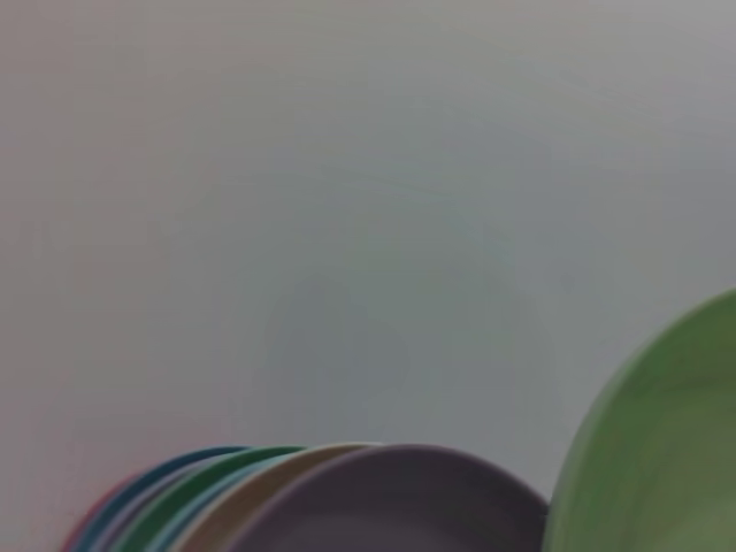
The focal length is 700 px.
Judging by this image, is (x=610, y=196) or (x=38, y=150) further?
(x=610, y=196)

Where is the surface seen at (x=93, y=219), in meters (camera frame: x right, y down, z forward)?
(-0.171, -0.039, 0.454)

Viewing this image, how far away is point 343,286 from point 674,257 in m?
0.261

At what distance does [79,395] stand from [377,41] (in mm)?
317

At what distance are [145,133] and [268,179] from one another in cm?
8.6

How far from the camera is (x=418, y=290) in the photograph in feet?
1.622

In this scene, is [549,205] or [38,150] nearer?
[38,150]

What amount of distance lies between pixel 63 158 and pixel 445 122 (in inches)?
10.38

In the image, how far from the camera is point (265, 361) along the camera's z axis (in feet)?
1.520

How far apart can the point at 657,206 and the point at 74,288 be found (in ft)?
1.400

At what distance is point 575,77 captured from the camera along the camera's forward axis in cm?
54.8

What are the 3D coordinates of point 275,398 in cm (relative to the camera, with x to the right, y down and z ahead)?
(-5.6, 7.8, 45.9)

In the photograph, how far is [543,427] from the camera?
0.496 metres

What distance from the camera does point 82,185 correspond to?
453mm

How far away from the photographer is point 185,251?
1.538 feet

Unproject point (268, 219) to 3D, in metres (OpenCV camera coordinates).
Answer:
(-0.063, -0.041, 0.483)

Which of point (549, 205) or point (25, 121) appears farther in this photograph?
point (549, 205)

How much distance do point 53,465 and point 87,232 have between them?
144mm

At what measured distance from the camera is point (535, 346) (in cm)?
50.5

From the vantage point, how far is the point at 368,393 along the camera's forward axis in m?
0.474

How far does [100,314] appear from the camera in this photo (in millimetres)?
446
